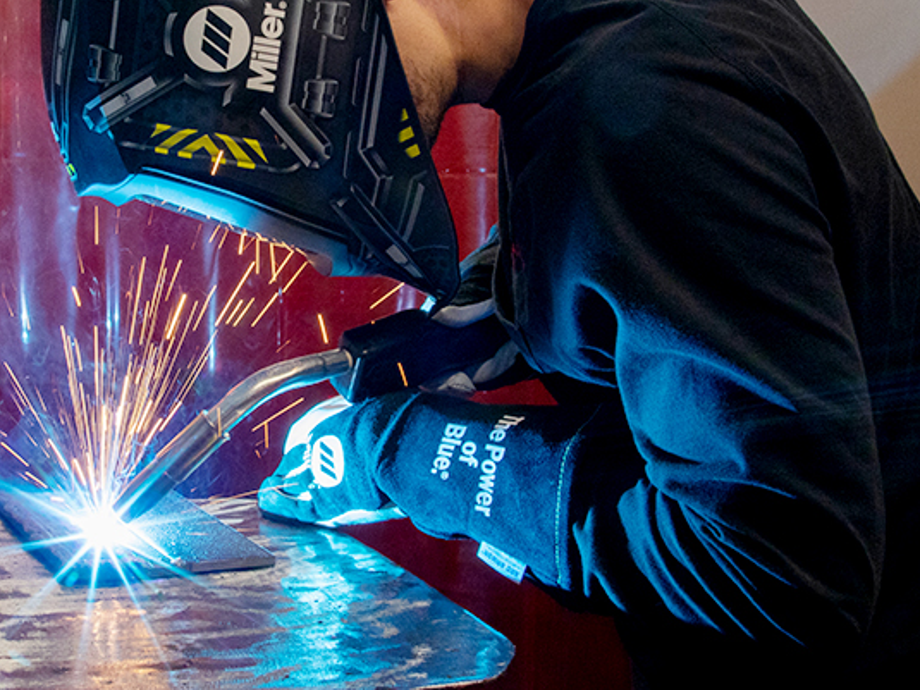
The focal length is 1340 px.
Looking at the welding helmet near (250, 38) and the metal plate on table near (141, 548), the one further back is the metal plate on table.
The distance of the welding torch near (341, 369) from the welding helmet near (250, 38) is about 341 millimeters.
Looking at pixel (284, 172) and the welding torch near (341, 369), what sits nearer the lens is pixel (284, 172).
